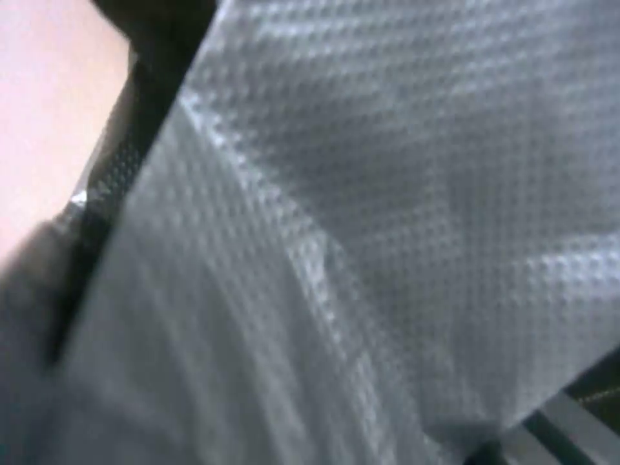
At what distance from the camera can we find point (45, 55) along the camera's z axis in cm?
25.4

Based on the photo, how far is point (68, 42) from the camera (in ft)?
0.846

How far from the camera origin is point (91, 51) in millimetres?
267

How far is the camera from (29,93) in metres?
0.258

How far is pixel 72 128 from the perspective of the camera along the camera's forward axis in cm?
28.2

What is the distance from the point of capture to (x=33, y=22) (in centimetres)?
24.3

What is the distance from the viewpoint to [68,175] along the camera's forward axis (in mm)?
296

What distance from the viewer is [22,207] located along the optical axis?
0.288 meters

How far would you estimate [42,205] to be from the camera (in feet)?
0.965
